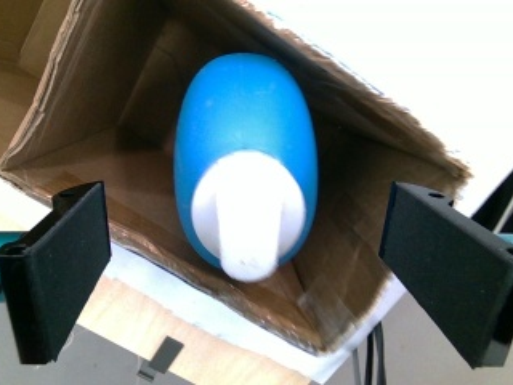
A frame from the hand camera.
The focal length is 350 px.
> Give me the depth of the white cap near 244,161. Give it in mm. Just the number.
97
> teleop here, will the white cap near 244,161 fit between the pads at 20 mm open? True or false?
False.
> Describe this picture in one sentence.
A robot gripper's two dark jaws are held apart over an open cardboard box with a blue bottle with a white top standing inside it.
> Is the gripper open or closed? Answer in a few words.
It is open.
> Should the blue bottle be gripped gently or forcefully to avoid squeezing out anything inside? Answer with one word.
Gently
